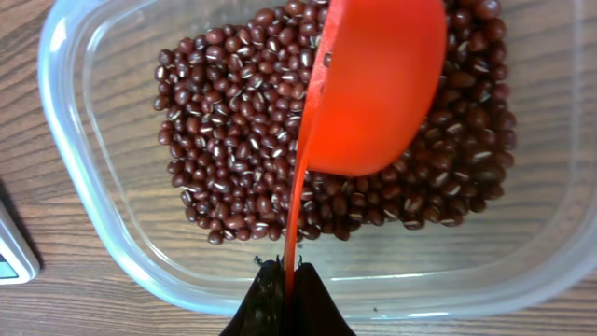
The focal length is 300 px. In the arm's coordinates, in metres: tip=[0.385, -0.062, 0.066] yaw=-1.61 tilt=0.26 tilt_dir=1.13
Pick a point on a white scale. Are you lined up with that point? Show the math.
White scale: at (20, 264)
Going straight down, the gripper lands at: (313, 229)
Gap right in the image ≈ -0.237 m
Gap up in the image ≈ -0.085 m
Image right, in the arm's axes = (cos(yaw), sin(yaw)) = (cos(-1.61), sin(-1.61)) = (-0.039, -0.999)
Image up, in the arm's axes = (-sin(yaw), cos(yaw)) = (0.999, -0.039)
Move = gap right × image right + gap up × image up = -0.237 × (-0.039, -0.999) + (-0.085) × (0.999, -0.039) = (-0.076, 0.240) m
Goal = tip + move = (0.385, -0.062) + (-0.076, 0.240) = (0.309, 0.178) m
Distance to move = √((-0.076)² + 0.240²) = 0.252 m
Lined up (within 0.02 m)? 0.252 ≥ 0.02, so no
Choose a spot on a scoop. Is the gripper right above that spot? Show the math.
Scoop: at (369, 94)
Going straight down, the gripper lands at: (313, 229)
Gap right in the image ≈ 0.018 m
Gap up in the image ≈ 0.054 m
Image right, in the arm's axes = (cos(yaw), sin(yaw)) = (cos(-1.61), sin(-1.61)) = (-0.039, -0.999)
Image up, in the arm's axes = (-sin(yaw), cos(yaw)) = (0.999, -0.039)
Move = gap right × image right + gap up × image up = 0.018 × (-0.039, -0.999) + 0.054 × (0.999, -0.039) = (0.053, -0.020) m
Goal = tip + move = (0.385, -0.062) + (0.053, -0.020) = (0.438, -0.082) m
Distance to move = √(0.053² + (-0.020)²) = 0.057 m
Lined up (within 0.02 m)? 0.057 ≥ 0.02, so no
